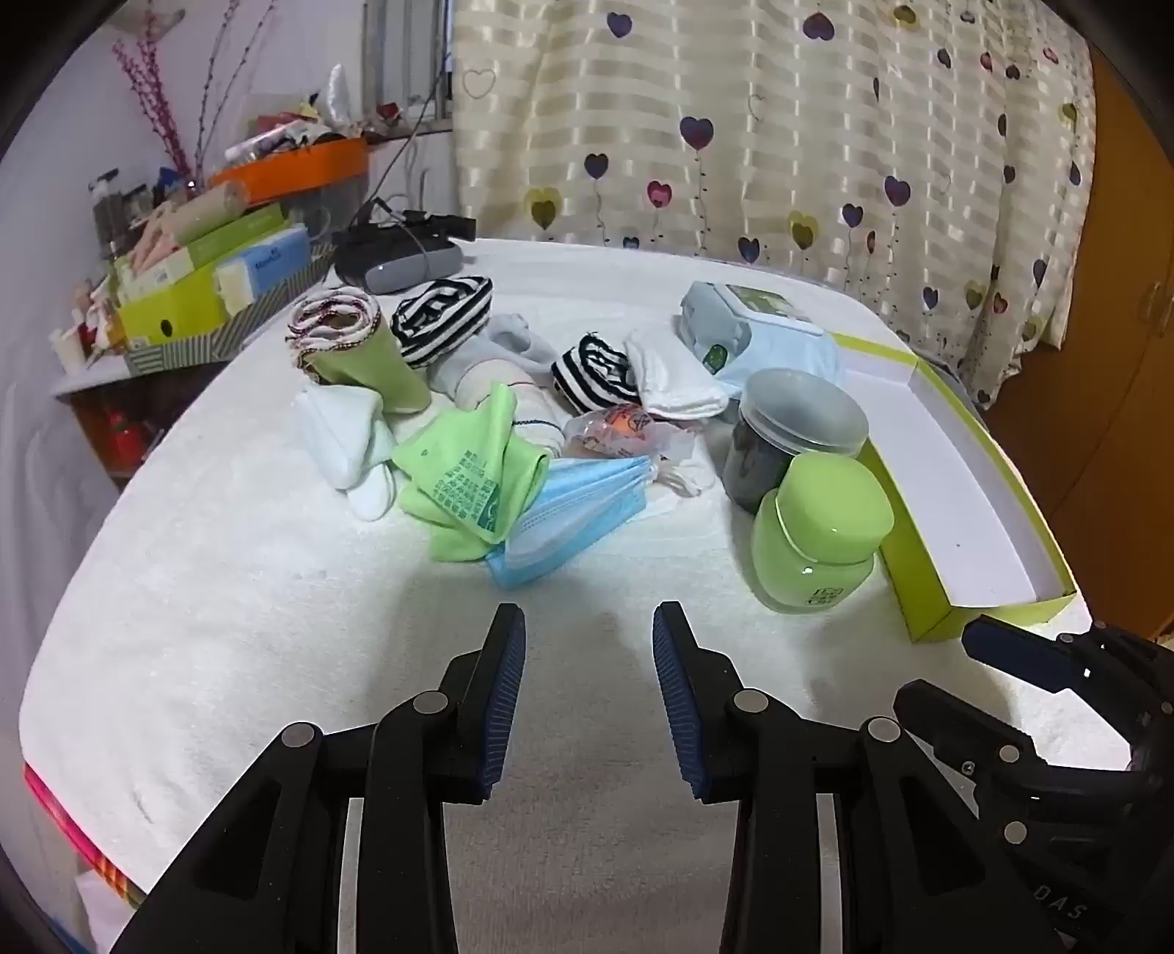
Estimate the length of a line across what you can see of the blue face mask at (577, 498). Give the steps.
True size ≈ 8.2 cm
Edges: (486, 562), (637, 457)
Size in pixels = √((637 − 486)² + (562 − 457)²) = 184 px
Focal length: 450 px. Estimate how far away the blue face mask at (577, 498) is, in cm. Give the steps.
Depth = focal length × true size / size in pixels = 450 × 8.2 / 184 = 20.1 cm
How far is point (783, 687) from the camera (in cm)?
16.3
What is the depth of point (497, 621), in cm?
11.0
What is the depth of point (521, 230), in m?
0.641
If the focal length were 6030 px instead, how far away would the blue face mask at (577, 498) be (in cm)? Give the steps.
Depth = focal length × true size / size in pixels = 6030 × 8.2 / 184 = 268.7 cm
